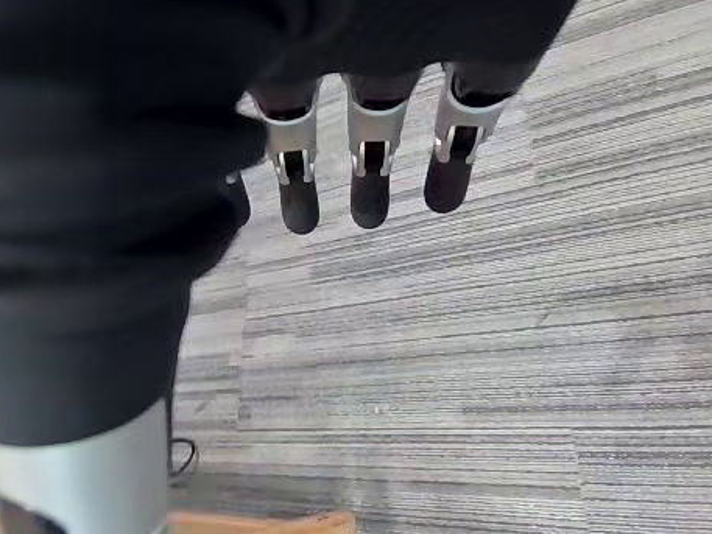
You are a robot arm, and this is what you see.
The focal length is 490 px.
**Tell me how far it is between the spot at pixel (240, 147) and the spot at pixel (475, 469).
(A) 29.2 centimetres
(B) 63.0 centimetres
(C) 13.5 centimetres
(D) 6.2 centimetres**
B

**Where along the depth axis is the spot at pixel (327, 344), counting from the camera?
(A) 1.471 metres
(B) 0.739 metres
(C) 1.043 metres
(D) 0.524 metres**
B

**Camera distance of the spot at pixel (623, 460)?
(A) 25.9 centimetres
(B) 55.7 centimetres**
B

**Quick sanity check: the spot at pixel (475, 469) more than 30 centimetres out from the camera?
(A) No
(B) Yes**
B

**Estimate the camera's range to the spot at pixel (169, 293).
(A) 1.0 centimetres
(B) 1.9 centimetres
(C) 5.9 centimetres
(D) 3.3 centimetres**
C

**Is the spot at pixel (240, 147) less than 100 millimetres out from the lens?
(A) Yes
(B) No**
A

